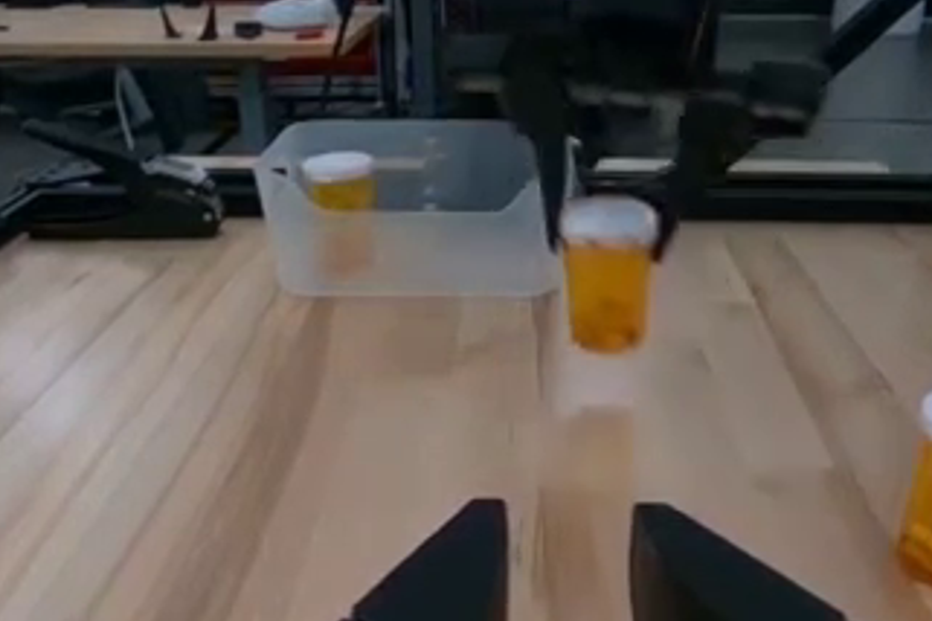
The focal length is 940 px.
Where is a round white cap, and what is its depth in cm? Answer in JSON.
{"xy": [605, 221], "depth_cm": 44.5}
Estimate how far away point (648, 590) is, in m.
0.096
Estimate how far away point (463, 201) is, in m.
0.668
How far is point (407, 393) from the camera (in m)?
0.486
